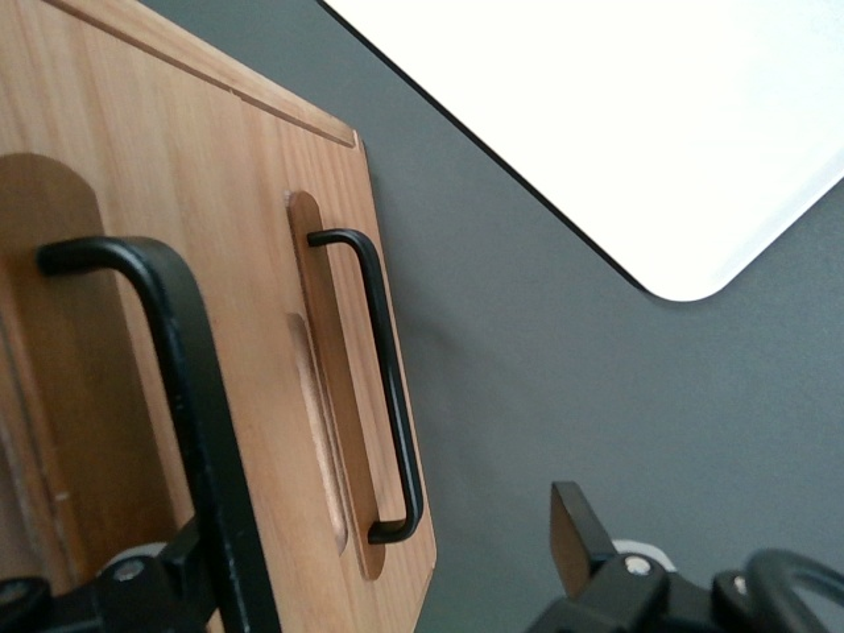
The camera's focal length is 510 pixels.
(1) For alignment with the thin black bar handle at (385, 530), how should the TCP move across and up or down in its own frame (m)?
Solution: The gripper should go 0.014m to the left and 0.077m down.
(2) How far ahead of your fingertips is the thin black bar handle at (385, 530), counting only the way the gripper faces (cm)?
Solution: Roughly 10.9cm ahead of the tips.
